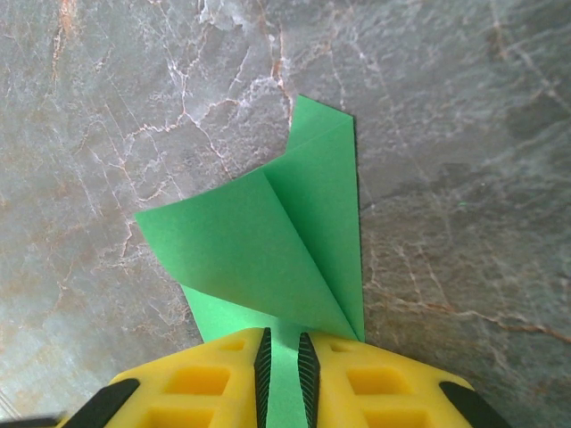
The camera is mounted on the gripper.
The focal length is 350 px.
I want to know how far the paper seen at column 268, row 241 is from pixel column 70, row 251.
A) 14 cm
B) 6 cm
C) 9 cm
A
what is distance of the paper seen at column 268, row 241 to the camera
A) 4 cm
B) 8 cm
B
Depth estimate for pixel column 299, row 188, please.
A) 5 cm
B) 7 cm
B
